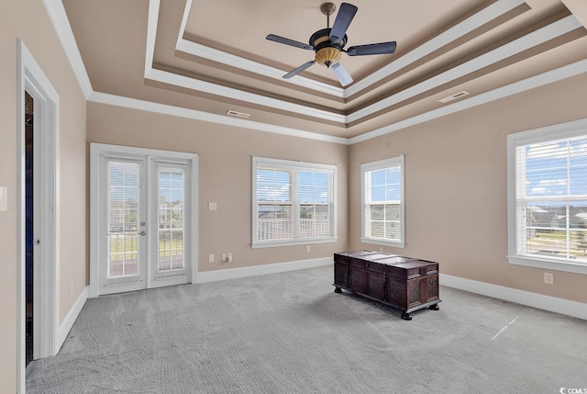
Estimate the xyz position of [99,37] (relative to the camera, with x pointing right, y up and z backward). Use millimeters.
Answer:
(-1883, 1549, -2883)

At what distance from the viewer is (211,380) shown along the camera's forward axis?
7.21ft

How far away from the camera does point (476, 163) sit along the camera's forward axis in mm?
4301

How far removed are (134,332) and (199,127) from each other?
3201mm

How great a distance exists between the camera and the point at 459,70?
12.4 ft

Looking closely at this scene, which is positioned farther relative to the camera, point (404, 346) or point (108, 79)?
point (108, 79)

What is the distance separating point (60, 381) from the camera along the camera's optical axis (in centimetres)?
219

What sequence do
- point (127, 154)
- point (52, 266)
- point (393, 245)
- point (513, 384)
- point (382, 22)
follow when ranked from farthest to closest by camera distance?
point (393, 245)
point (127, 154)
point (382, 22)
point (52, 266)
point (513, 384)

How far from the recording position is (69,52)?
294 cm

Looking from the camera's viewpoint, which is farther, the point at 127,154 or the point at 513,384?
the point at 127,154

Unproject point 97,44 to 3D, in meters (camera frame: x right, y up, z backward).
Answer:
(-1.98, 1.54, -3.01)

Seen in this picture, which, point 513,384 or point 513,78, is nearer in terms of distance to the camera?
point 513,384

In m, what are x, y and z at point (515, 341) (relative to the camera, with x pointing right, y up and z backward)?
(2.07, -1.34, -2.77)

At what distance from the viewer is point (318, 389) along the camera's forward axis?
2.07 meters

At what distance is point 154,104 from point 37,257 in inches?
111

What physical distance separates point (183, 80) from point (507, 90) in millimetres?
4352

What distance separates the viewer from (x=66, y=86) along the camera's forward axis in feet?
9.70

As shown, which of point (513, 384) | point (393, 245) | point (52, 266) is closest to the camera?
point (513, 384)

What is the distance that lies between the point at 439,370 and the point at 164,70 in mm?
4472

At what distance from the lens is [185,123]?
4.84 metres

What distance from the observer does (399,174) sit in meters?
5.54

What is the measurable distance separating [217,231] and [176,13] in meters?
3.25

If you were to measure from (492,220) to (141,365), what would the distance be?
446cm
